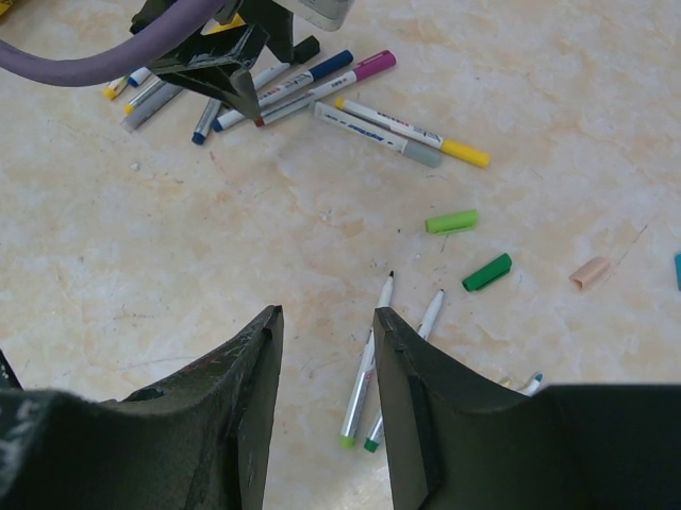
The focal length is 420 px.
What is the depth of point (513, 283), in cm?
33.0
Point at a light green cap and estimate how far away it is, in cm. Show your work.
Location: (464, 220)
Endpoints: (425, 228), (478, 218)
Apparent span = sqrt((478 - 425)^2 + (228 - 218)^2) = 54 px
Actual span: about 4.3 cm
Distance from the camera = focal length * actual span / apparent span = 420 * 4.3 / 54 = 33.4 cm
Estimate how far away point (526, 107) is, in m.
0.37
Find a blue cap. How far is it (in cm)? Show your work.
Location: (338, 61)
Endpoints: (311, 75), (351, 55)
Apparent span = sqrt((351 - 311)^2 + (75 - 55)^2) = 45 px
Actual span: about 4.1 cm
Distance from the camera = focal length * actual span / apparent span = 420 * 4.1 / 45 = 38.3 cm
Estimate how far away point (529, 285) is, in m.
0.33
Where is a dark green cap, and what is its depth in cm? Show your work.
Location: (497, 268)
Endpoints: (466, 289), (511, 260)
Apparent span = sqrt((511 - 466)^2 + (289 - 260)^2) = 54 px
Actual span: about 4.2 cm
Distance from the camera = focal length * actual span / apparent span = 420 * 4.2 / 54 = 32.7 cm
